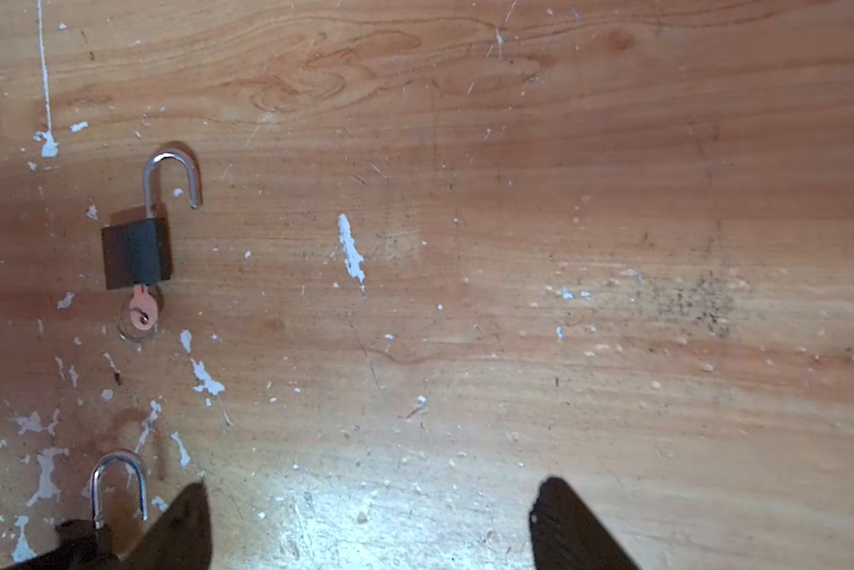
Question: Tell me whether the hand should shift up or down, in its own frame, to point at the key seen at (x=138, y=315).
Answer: down

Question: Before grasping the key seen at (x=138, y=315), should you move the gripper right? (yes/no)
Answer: no

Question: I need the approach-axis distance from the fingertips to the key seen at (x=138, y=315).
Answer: 0.146 metres

